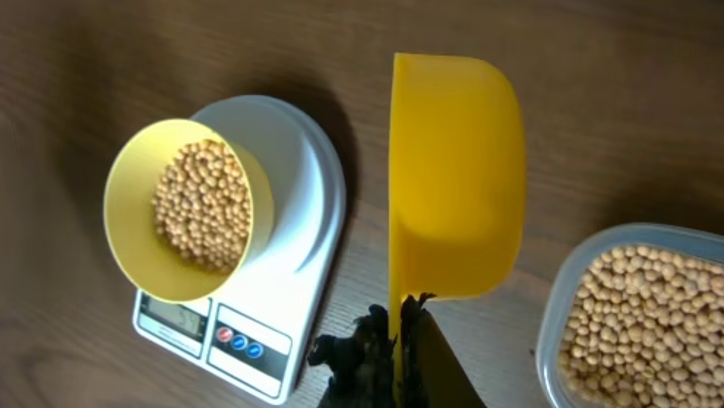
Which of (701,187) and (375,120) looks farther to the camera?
(375,120)

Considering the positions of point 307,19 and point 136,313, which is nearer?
point 307,19

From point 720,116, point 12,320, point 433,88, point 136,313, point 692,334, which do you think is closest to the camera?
point 433,88

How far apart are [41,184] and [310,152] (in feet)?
0.98

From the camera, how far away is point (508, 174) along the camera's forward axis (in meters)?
0.10

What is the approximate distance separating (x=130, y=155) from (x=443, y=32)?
0.764 ft

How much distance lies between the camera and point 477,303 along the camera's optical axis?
1.086 ft

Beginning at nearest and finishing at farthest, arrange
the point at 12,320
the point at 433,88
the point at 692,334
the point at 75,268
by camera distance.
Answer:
1. the point at 433,88
2. the point at 692,334
3. the point at 75,268
4. the point at 12,320

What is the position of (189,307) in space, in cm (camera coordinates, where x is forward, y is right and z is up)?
(38.7, -13.7, -8.2)

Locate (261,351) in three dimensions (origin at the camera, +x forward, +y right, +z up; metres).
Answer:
(0.367, -0.076, -0.111)

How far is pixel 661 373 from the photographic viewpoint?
249 mm

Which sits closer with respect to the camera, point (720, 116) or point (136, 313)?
point (720, 116)

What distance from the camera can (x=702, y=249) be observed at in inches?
9.10

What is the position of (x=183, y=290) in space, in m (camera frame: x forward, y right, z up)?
(0.324, -0.118, -0.057)

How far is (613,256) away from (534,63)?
0.458ft

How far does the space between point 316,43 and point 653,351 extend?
0.988 feet

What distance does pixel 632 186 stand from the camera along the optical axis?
0.972 feet

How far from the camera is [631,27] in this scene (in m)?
0.29

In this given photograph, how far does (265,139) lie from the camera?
0.34m

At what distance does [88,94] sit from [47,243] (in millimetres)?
147

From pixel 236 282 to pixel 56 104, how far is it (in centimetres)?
26.2

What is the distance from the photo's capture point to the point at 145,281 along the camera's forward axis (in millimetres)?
325

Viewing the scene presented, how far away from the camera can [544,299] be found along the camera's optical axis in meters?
0.32
